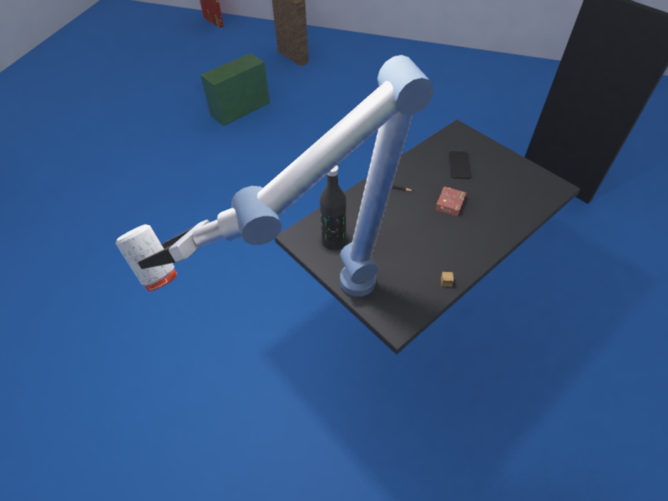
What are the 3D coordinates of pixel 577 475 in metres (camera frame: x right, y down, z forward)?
(0.916, 0.847, 1.805)

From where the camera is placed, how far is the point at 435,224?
5.073ft

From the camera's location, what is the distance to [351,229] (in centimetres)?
153.8

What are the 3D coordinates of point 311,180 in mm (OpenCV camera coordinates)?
(-43, -134, 922)

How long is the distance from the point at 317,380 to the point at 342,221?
3.029 feet

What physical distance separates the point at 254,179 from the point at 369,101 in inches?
79.73

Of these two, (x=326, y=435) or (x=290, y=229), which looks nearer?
(x=290, y=229)

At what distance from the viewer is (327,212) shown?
135.8 centimetres

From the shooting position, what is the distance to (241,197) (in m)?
0.925

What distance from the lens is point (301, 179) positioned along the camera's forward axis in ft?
2.993

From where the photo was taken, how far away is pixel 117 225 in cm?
264.0

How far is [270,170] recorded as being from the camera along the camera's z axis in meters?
2.906

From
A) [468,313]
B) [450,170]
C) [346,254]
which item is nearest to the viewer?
[346,254]

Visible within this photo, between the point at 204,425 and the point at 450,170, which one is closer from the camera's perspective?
the point at 450,170

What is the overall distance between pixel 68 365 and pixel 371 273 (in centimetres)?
156.9

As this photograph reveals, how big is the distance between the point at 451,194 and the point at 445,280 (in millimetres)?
356

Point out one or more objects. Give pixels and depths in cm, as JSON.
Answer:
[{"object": "bottle", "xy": [333, 213], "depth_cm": 135.6}, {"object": "jar", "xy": [140, 250], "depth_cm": 98.8}, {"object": "phone", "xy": [459, 164], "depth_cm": 171.2}, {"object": "box", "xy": [450, 201], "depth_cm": 156.8}]

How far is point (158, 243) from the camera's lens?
1021mm
